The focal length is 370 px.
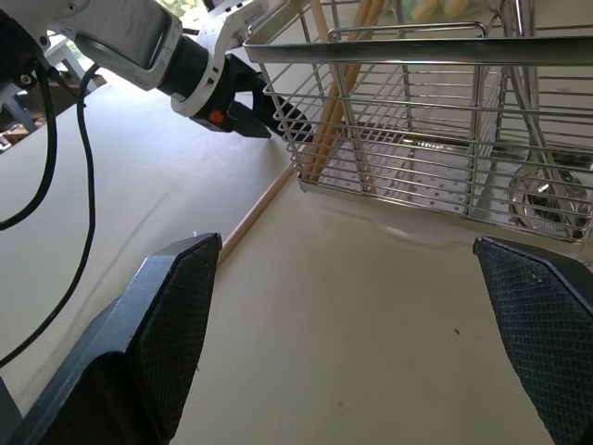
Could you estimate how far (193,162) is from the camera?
1.439ft

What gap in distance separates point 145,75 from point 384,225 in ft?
0.750

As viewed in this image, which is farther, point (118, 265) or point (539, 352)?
point (118, 265)

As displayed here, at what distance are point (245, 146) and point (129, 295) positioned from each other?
1.238ft

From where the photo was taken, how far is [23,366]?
0.306 meters

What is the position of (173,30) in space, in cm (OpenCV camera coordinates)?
(-9.7, -15.7, 29.6)

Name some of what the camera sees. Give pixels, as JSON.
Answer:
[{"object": "spoon", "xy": [542, 198]}]

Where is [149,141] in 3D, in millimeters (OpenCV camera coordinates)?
(-199, -113, 510)

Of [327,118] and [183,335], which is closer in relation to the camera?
[183,335]

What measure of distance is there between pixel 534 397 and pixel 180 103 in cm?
33.5

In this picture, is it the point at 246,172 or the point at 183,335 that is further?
the point at 246,172

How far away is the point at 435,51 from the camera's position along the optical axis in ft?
0.506

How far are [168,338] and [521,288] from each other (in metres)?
0.076

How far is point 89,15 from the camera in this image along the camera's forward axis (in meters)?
0.260

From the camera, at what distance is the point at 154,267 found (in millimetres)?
74

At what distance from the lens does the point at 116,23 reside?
0.891 feet

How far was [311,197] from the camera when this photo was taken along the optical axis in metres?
0.337

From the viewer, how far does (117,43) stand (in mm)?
276
